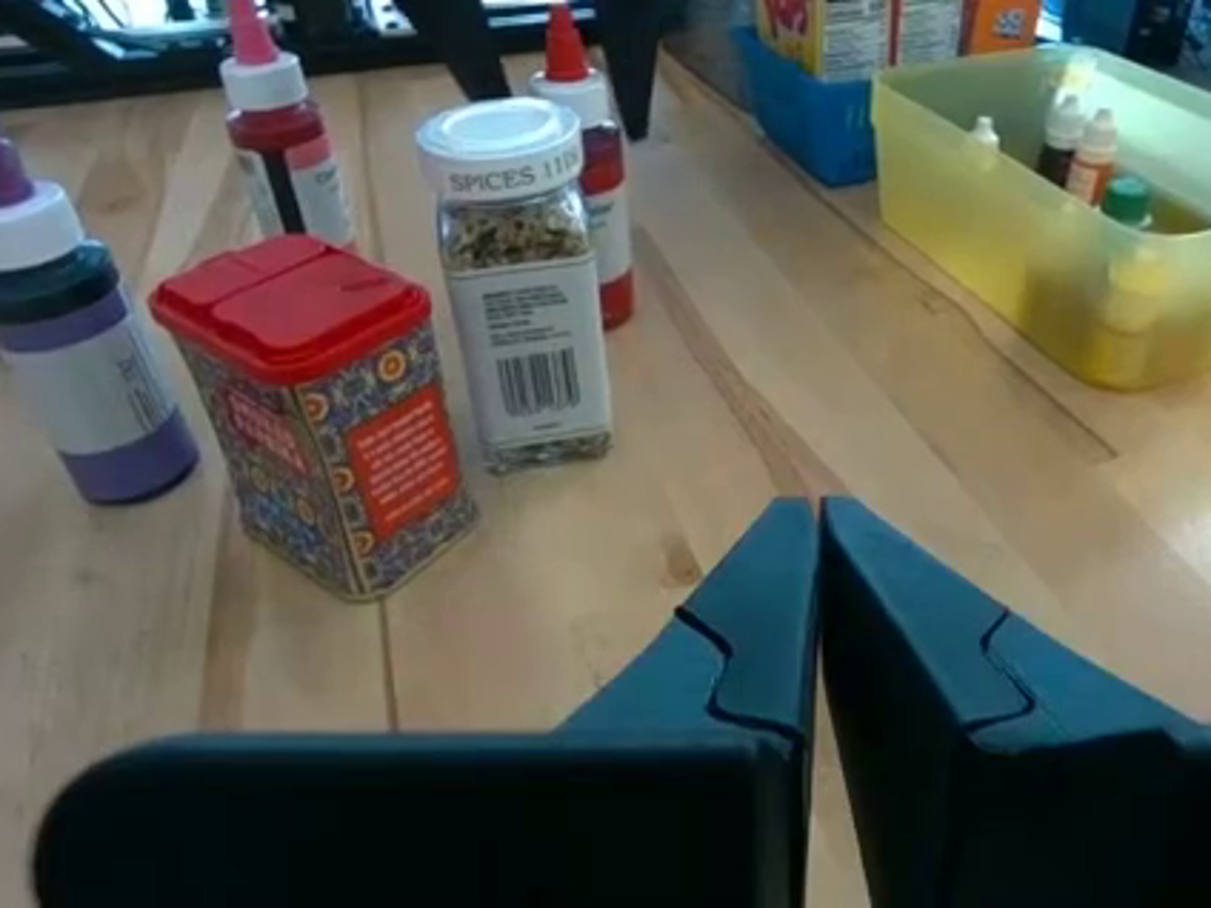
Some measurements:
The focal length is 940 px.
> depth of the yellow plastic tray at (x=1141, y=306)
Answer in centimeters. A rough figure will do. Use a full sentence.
The camera sees the yellow plastic tray at (x=1141, y=306) at a depth of 31 centimeters.
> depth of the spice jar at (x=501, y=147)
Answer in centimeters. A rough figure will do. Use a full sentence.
The camera sees the spice jar at (x=501, y=147) at a depth of 24 centimeters.
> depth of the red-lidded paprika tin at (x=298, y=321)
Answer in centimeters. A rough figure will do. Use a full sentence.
The camera sees the red-lidded paprika tin at (x=298, y=321) at a depth of 22 centimeters.
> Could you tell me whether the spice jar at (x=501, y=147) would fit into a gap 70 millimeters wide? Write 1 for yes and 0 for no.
1
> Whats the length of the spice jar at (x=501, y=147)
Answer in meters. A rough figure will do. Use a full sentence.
Tip to tip, the spice jar at (x=501, y=147) measures about 0.11 meters.
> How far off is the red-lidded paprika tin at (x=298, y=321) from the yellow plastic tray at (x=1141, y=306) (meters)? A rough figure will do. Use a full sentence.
The distance separating the yellow plastic tray at (x=1141, y=306) and the red-lidded paprika tin at (x=298, y=321) is roughly 0.26 meters.
